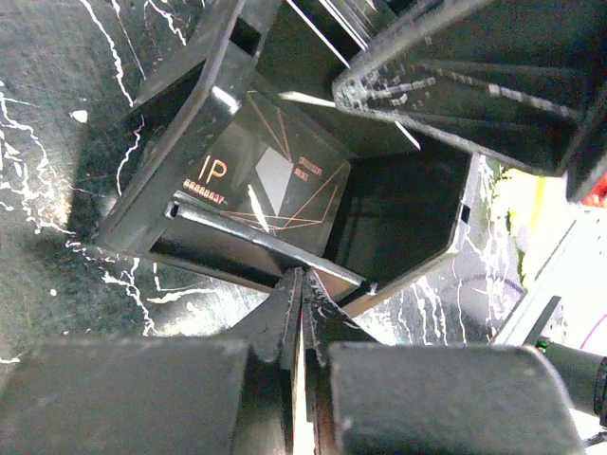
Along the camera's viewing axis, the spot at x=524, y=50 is 4 inches out.
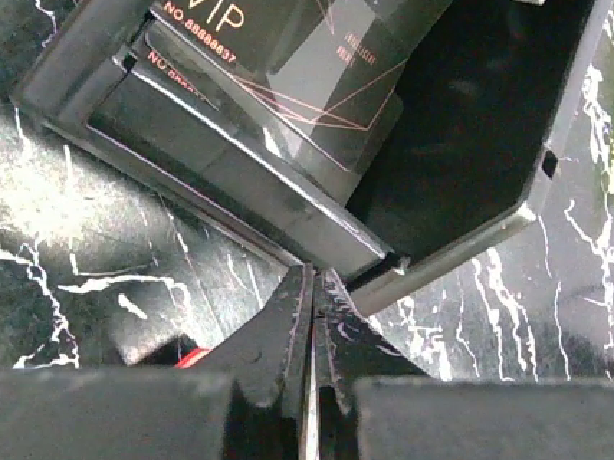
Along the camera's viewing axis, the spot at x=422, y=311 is 10 inches out.
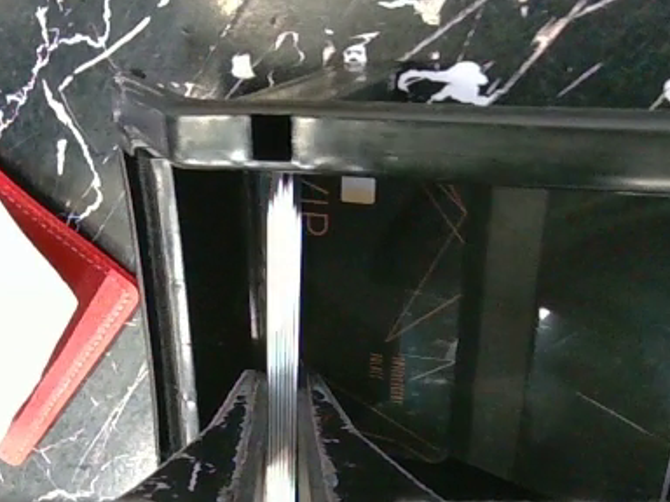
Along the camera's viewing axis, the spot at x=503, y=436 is 8 inches out.
